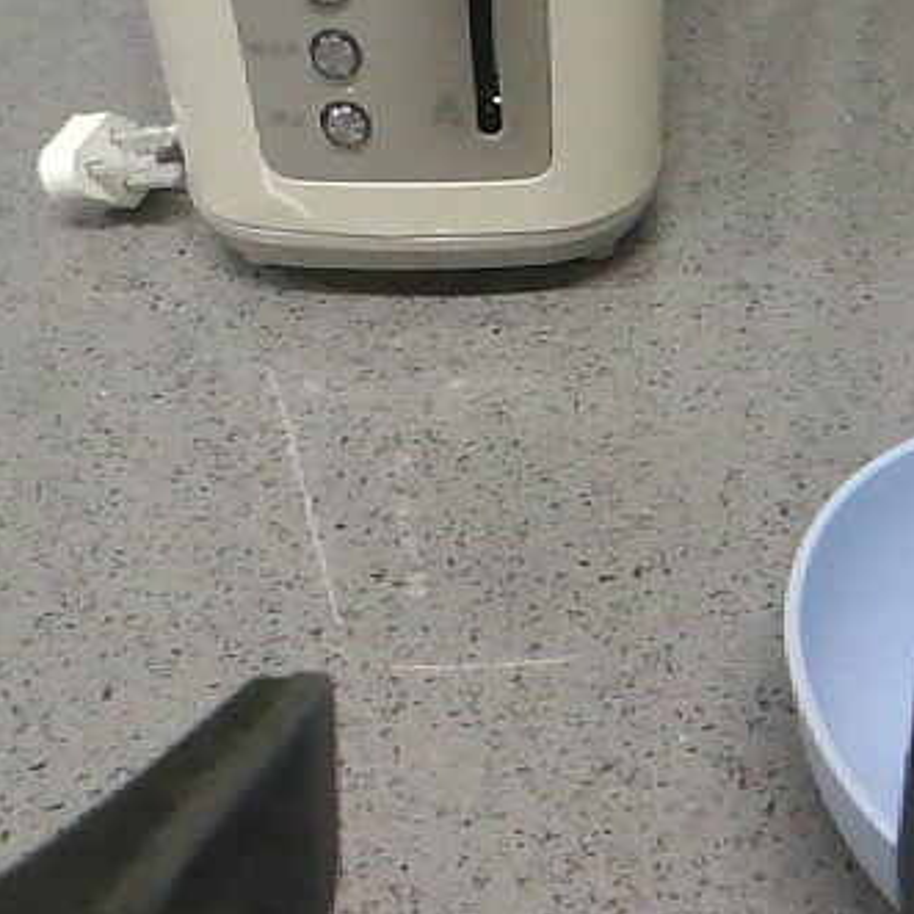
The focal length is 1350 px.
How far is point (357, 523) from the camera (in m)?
0.350
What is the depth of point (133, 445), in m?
0.373
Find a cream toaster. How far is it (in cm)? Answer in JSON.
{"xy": [407, 31], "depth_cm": 36.0}
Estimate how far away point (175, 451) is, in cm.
37.1
